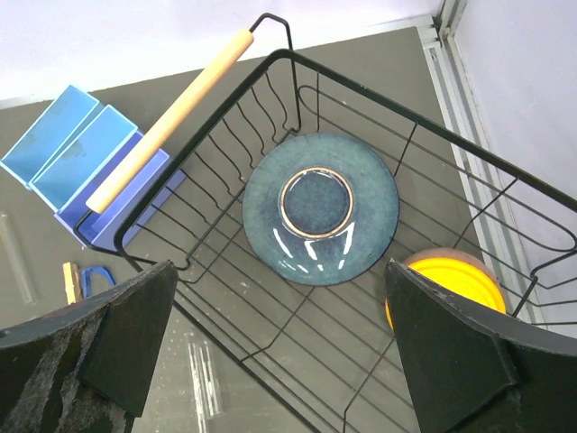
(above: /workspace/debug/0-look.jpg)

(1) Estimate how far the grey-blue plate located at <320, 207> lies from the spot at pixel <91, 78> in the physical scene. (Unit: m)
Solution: 0.532
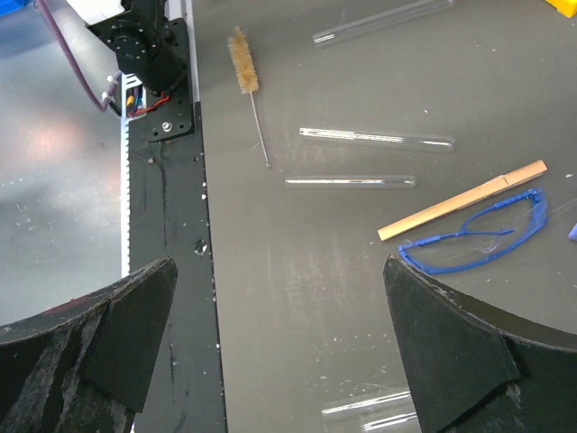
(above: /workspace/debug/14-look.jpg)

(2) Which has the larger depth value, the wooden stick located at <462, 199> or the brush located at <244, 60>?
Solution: brush
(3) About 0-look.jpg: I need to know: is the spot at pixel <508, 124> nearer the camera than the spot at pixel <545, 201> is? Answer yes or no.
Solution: No
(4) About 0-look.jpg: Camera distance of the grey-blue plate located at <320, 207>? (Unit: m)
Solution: 0.454
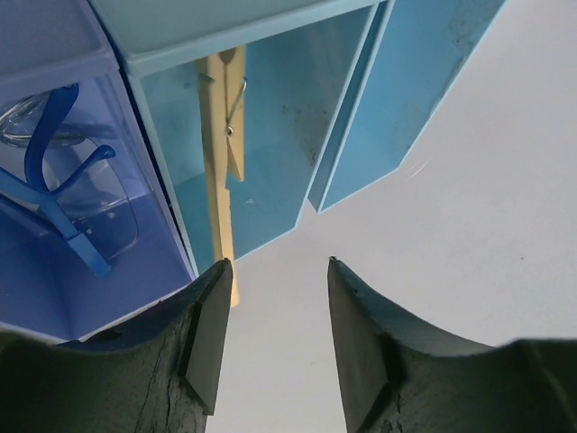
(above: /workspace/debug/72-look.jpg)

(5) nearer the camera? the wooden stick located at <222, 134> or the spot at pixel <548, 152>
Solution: wooden stick located at <222, 134>
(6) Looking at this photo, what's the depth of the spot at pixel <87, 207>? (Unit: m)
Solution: 0.208
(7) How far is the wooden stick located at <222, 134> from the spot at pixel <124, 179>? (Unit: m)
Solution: 0.092
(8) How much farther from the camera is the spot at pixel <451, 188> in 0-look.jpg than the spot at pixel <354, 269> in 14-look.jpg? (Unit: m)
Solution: 0.110
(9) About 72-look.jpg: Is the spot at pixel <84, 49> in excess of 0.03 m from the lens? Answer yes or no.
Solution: Yes
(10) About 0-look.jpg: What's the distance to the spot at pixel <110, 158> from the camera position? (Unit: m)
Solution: 0.511
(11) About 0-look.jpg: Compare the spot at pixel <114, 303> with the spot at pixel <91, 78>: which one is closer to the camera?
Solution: spot at pixel <114, 303>
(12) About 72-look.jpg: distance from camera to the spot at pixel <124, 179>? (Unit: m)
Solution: 0.206
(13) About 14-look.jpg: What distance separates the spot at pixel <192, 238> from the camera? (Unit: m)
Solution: 0.449
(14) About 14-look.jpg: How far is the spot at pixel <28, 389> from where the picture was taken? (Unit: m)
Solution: 0.064
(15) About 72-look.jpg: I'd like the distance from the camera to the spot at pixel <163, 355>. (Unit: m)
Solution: 0.063
